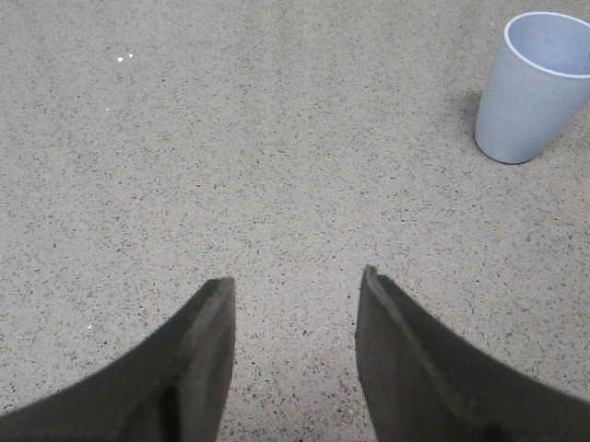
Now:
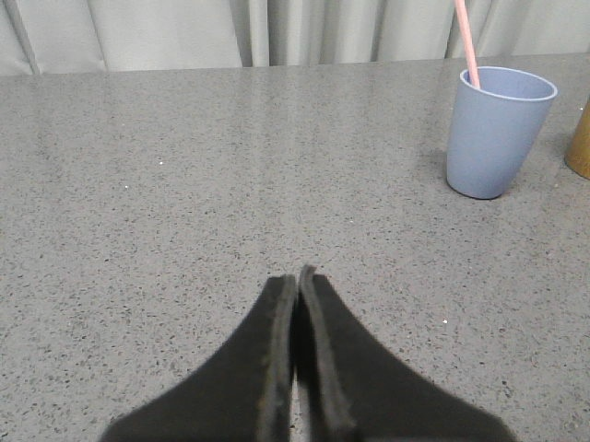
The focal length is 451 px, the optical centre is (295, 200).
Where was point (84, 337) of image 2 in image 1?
[106, 342]
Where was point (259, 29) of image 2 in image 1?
out of view
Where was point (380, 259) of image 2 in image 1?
[393, 246]
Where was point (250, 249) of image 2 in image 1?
[261, 234]
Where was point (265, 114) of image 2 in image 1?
[276, 39]
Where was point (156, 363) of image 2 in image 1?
hidden
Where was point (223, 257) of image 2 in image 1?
[234, 245]
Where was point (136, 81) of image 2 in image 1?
out of view
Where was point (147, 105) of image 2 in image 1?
[144, 28]
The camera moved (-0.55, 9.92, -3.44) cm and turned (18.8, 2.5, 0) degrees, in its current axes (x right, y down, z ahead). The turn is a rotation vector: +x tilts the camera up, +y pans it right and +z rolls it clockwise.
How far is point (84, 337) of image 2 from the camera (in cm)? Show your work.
In image 1: (106, 342)
Lens distortion: small
With the camera's turn undone = (106, 342) rotated by (-18.8, -2.5, 0) degrees = (44, 537)
Parallax in y = 537 - 337 = 200 px
Pixels from centre = 537 - 200 = 337 px
Depth = (focal length · move down - pixels from centre · move ahead) / parallax = (451 · 9.92 - 337 · (-3.44)) / 200 = (4473.92 - (-1159.28)) / 200 = 5633.2 / 200 = 28.2 cm
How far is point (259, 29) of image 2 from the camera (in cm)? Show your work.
In image 1: out of view, so can't triangulate
Depth ≈ 68.7 cm
